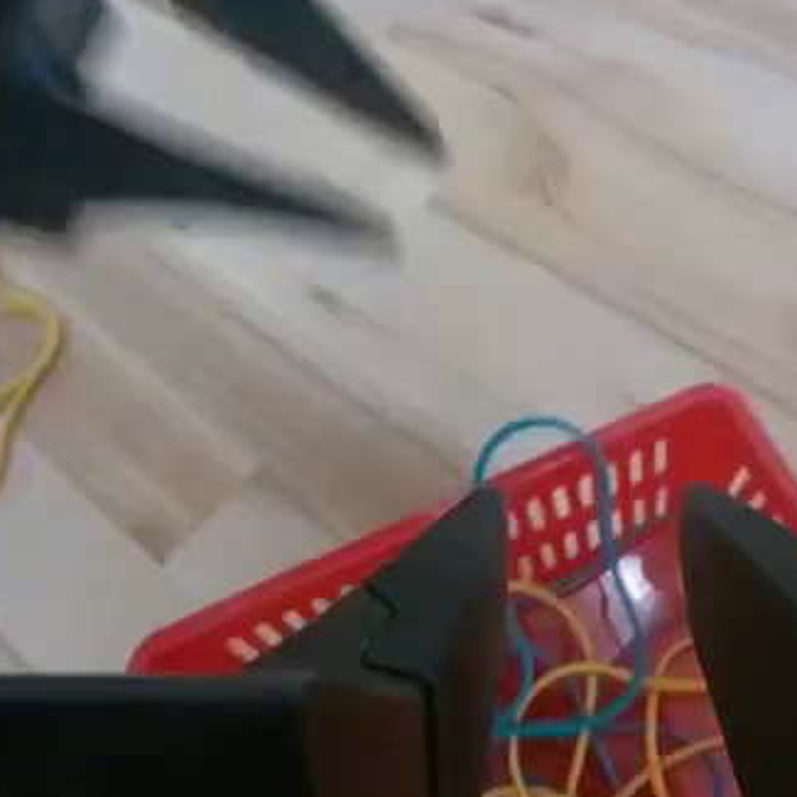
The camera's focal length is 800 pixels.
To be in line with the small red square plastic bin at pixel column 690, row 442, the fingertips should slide 0.032m to the right.
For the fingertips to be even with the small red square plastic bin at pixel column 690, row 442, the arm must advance 0.085m.
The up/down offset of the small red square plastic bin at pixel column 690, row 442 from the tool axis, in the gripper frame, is 0.029m down.
